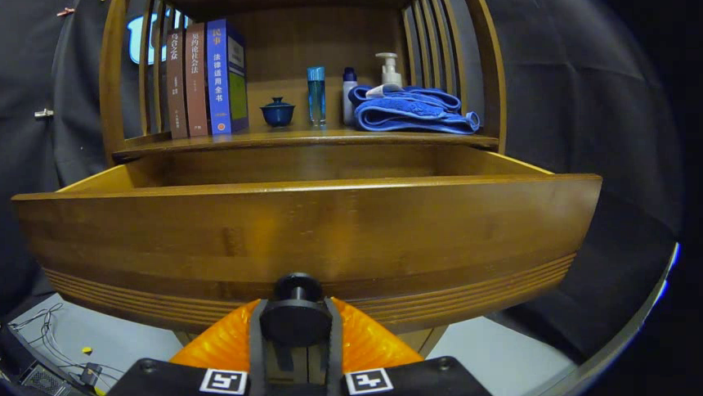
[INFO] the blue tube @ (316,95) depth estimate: 50 centimeters
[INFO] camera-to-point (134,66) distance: 66 centimeters
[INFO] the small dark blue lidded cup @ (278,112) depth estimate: 49 centimeters
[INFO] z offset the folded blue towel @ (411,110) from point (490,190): 19 centimeters
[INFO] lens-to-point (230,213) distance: 13 centimeters
